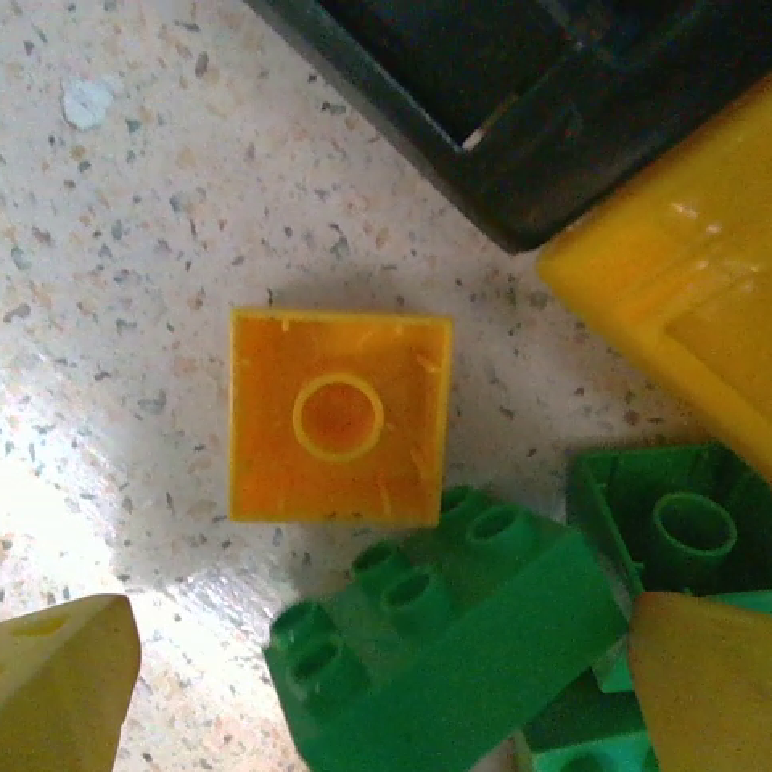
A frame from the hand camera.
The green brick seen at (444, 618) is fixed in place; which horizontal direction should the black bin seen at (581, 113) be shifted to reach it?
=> Left.
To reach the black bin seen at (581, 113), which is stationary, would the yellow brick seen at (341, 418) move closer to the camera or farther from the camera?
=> Closer.
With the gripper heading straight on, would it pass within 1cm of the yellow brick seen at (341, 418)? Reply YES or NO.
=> NO.
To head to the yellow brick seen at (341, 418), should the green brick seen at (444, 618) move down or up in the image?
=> Up.
